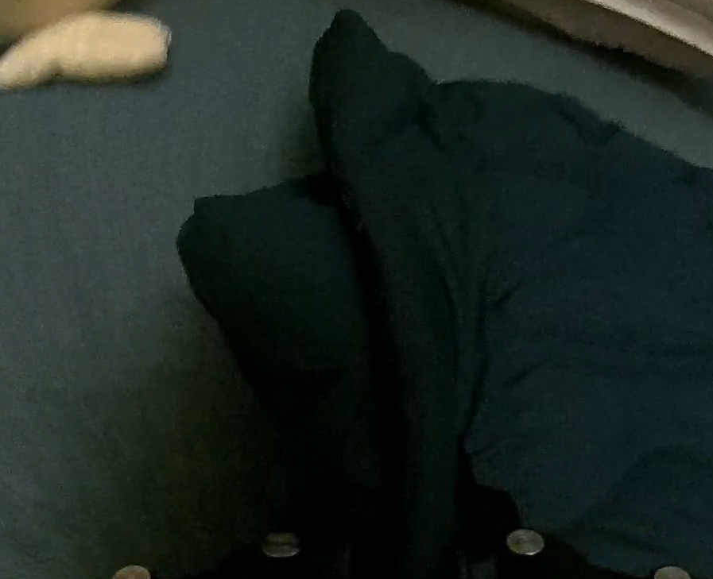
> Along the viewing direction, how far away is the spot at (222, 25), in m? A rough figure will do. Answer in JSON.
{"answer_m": 0.30}
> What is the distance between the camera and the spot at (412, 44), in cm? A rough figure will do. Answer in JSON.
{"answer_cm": 36}
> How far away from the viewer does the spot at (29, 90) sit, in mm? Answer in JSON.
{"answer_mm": 221}
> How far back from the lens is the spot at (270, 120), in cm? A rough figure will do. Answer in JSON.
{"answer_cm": 26}
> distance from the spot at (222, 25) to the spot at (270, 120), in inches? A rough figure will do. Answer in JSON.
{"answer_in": 4}
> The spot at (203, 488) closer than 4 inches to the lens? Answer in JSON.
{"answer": false}
